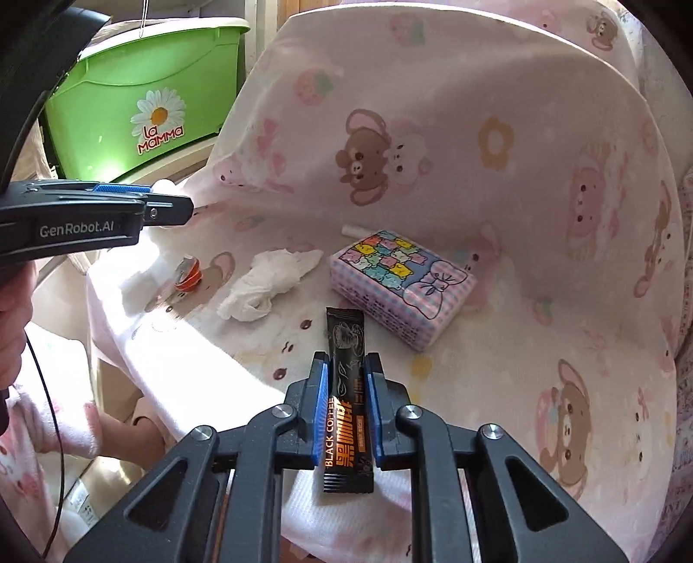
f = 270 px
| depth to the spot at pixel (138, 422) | 0.366 metres |
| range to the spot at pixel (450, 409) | 0.115 metres |
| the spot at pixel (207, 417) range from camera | 0.107 metres |
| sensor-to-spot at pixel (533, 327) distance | 0.151 metres |
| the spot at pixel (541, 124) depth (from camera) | 0.108 metres |
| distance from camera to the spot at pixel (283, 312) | 0.157 metres |
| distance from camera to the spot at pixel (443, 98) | 0.124 metres |
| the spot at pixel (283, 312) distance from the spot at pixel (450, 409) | 0.108 metres |
